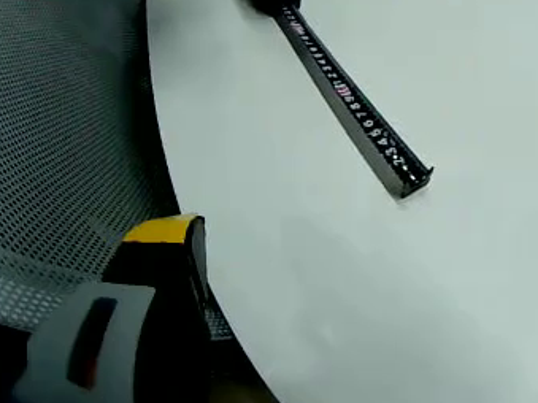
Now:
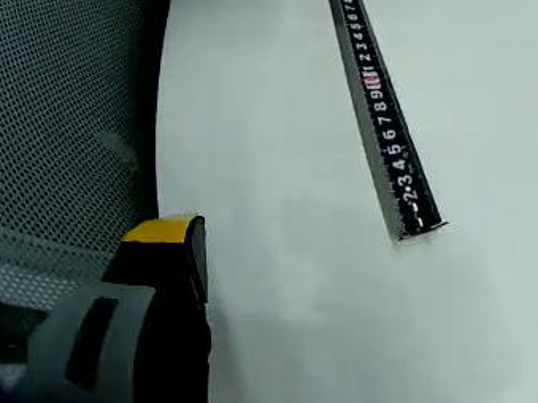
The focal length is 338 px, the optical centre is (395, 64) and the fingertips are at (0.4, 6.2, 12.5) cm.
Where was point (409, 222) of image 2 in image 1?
[405, 179]
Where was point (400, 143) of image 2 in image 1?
[379, 127]
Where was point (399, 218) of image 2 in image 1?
[396, 178]
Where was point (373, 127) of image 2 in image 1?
[354, 119]
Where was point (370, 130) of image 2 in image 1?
[352, 122]
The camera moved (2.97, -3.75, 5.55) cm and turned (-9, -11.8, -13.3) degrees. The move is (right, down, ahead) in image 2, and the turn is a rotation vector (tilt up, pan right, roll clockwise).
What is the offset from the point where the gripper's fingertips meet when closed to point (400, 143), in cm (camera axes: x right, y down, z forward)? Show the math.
In image 1: (379, 127)
Lens distortion: small
With the camera's turn undone = (379, 127) rotated by (9, 11.8, 13.3) degrees = (440, 77)
Parallax in y = 77 - 143 = -66 px
Pixels from centre = 77 - 64 = 13 px
Depth = (focal length × move down - pixels from centre × move ahead) / parallax = (338 × (-3.75) - 13 × 5.55) / (-66) = (-1267.5 - 72.15) / (-66) = -1339.65 / (-66) = 20.3 cm
Right of the camera ≈ 0.3 cm
Down from the camera ≈ 4.9 cm
From the fingertips = (right, down, depth) - fingertips = (0.3, 4.9, 20.3) - (0.4, 6.2, 12.5) = (-0.1, -1.3, 7.8) cm
Between the fingers? no
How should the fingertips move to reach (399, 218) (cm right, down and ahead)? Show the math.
In image 1: (396, 178)
Lens distortion: noticeable, but triangulation still works here
With the camera's turn undone = (396, 178) rotated by (9, 11.8, 13.3) degrees = (445, 128)
Parallax in y = 128 - 218 = -90 px
Pixels from centre = 128 - 64 = 64 px
Depth = (focal length × move down - pixels from centre × move ahead) / parallax = (338 × (-3.75) - 64 × 5.55) / (-90) = (-1267.5 - 355.2) / (-90) = -1622.7 / (-90) = 18.0 cm
Right of the camera ≈ 0.2 cm
Down from the camera ≈ 8.9 cm
From the fingertips = (right, down, depth) - fingertips = (0.2, 8.9, 18.0) - (0.4, 6.2, 12.5) = (-0.2, 2.7, 5.5) cm
Between the fingers? no
